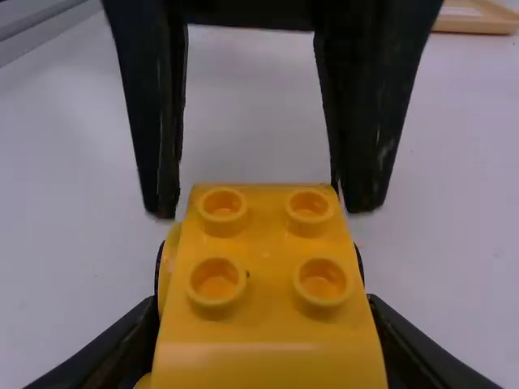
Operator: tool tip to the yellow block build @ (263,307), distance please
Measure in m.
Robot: 0.048 m in a straight line.
